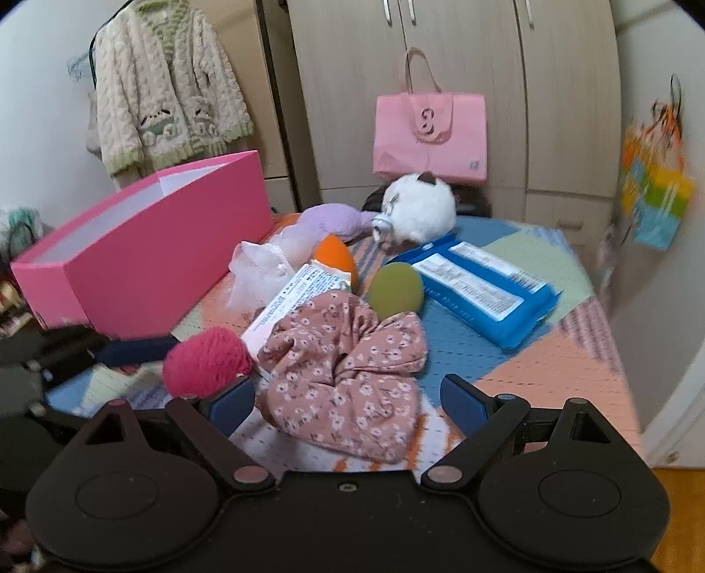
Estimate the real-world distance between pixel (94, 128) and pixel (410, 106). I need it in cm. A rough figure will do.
132 centimeters.
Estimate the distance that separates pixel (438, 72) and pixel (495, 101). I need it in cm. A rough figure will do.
19 centimeters.
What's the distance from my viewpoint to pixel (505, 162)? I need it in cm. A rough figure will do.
86 centimeters.
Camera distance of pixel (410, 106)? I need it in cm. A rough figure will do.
79 centimeters.
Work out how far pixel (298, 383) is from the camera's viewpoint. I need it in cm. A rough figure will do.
17 centimeters.
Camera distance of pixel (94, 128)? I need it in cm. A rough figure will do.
96 centimeters.
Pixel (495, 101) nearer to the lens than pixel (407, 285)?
No.
